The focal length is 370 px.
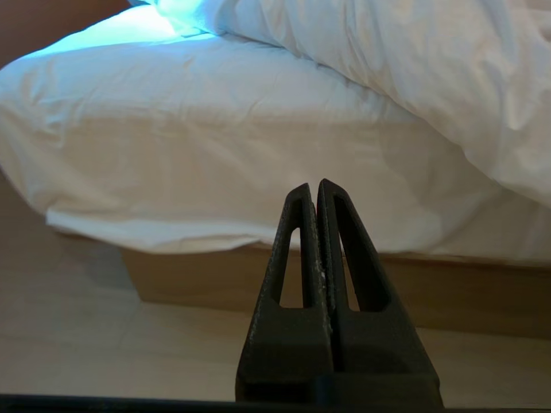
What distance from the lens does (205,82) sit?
1.863 ft

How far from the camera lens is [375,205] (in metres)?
0.570

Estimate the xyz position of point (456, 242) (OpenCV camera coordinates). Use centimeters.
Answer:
(28.2, 5.6, 57.5)

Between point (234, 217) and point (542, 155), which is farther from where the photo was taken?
point (234, 217)

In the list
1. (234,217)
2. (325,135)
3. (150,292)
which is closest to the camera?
(325,135)

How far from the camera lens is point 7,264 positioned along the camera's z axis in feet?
3.485

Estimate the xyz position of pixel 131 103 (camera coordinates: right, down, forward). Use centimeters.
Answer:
(-21.8, -15.6, 57.0)

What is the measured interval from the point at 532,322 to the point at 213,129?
2.478 feet

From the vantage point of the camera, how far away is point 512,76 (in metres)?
0.388

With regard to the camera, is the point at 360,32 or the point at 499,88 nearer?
the point at 499,88

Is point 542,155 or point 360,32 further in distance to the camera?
point 360,32

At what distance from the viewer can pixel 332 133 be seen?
1.729 ft

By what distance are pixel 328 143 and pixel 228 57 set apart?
232mm

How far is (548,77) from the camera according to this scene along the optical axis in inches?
15.29

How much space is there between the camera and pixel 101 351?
32.80 inches

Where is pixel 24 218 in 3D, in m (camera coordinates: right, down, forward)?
(-0.813, 0.040, 1.221)

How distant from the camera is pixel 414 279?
0.733 meters

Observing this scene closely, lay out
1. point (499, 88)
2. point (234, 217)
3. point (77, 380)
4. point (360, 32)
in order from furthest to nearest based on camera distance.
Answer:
1. point (77, 380)
2. point (234, 217)
3. point (360, 32)
4. point (499, 88)

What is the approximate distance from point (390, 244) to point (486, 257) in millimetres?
151

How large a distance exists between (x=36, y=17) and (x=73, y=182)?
1447mm

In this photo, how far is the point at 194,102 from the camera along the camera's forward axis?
550 mm

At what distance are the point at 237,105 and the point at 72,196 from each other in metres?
0.358

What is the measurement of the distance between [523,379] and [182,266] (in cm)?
74.1
